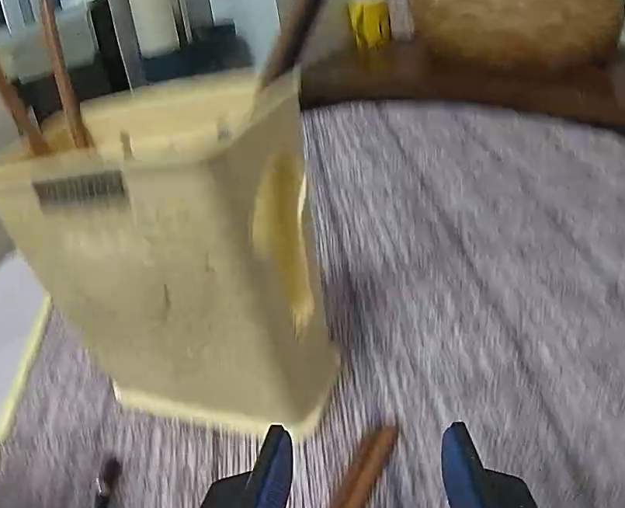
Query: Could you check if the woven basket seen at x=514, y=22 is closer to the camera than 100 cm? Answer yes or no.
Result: yes
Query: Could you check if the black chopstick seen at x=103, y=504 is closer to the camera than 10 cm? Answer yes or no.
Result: no
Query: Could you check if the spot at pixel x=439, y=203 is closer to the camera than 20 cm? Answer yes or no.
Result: no
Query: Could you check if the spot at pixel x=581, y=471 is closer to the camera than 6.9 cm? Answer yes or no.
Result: no
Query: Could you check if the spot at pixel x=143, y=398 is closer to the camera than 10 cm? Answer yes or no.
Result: no
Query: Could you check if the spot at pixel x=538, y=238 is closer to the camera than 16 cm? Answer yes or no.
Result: no
